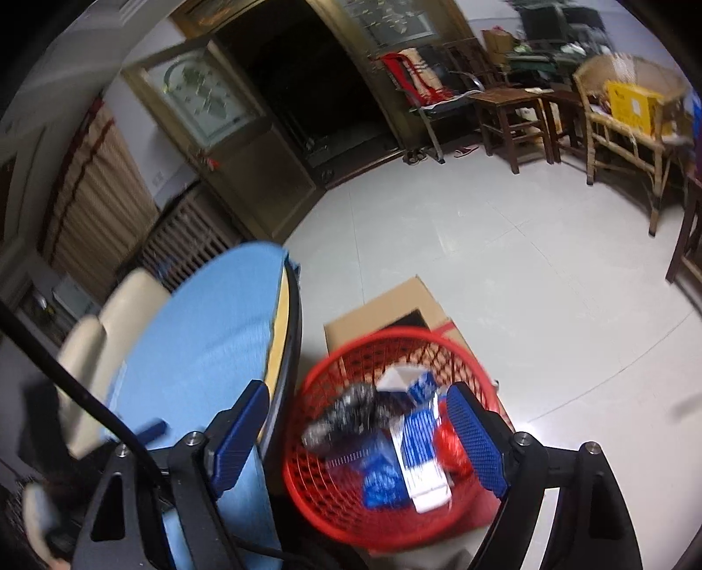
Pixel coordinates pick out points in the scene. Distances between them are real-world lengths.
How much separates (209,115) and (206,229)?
3.131 ft

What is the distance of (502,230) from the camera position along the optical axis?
3.642 ft

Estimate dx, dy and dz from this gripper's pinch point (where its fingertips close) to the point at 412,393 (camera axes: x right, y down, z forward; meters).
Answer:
(0.069, 0.067, 0.187)

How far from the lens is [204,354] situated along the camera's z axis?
43.0 cm

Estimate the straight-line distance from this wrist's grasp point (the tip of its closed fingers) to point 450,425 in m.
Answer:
0.167

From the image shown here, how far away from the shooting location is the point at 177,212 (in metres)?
1.757

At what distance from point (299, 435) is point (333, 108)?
4057 mm

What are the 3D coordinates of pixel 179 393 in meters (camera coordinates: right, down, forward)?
(-0.318, 0.154, 0.396)

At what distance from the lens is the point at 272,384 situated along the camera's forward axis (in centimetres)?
29.8

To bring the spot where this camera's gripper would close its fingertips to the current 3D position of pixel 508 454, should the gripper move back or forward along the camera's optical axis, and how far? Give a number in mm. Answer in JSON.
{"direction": "back", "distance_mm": 62}

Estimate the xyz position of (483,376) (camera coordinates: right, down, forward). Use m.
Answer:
(0.125, 0.066, 0.236)

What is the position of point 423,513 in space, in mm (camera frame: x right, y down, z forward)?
(77, 233, 235)

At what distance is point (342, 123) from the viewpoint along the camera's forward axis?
322.3 cm

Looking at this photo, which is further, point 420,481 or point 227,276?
point 227,276

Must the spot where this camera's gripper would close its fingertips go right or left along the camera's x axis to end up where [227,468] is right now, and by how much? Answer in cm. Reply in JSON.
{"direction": "left", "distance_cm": 4.4}

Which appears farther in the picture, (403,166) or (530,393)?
(403,166)

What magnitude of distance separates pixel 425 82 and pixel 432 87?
0.234ft

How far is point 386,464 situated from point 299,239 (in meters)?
1.981

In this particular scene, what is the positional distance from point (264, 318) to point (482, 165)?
1.835 metres

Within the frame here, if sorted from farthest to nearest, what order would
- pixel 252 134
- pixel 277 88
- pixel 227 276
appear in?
pixel 277 88 > pixel 252 134 > pixel 227 276

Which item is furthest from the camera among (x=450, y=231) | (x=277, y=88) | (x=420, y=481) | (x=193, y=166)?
(x=277, y=88)

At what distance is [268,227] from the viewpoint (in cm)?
201.2

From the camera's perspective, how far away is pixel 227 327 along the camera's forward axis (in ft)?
1.451

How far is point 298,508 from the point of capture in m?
0.222

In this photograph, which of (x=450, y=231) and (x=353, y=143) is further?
(x=353, y=143)

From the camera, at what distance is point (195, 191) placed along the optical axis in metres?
1.743

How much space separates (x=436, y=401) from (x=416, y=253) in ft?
3.607
